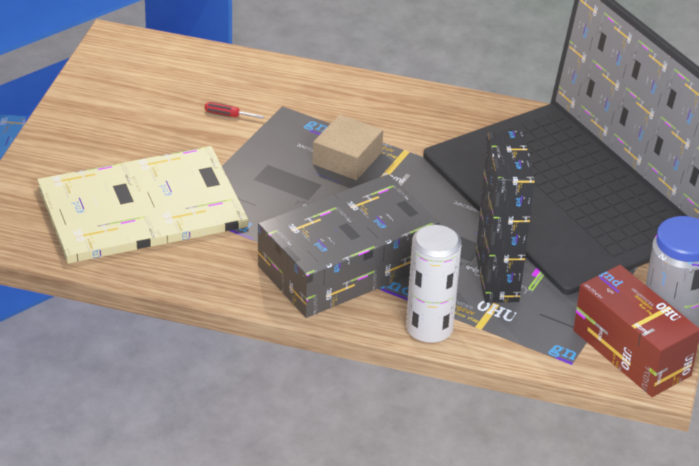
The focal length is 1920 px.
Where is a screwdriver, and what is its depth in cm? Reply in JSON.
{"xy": [226, 110], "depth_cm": 244.0}
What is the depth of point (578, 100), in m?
2.425
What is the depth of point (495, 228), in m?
2.121
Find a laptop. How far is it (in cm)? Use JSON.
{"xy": [599, 148], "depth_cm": 240.5}
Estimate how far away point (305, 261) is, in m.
2.137
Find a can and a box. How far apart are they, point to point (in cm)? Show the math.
Can: at (433, 283), depth ~ 207.6 cm
Box: at (636, 330), depth ~ 206.1 cm
Offset across the image ~ 22.4 cm
Depth offset = 207.6 - 206.1 = 1.5 cm
Total distance = sqrt(offset across the image**2 + depth offset**2) = sqrt(22.4**2 + 1.5**2) = 22.5 cm
